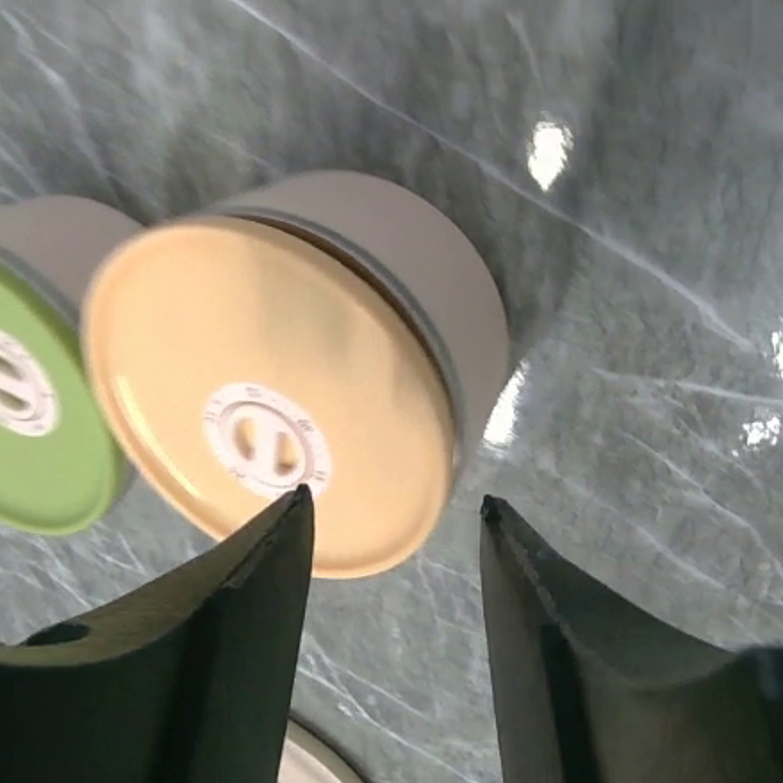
Q: gripper aperture needed for the lid at (254, 371)?
A. 24 millimetres B. 52 millimetres C. 238 millimetres D. 111 millimetres
A: D.
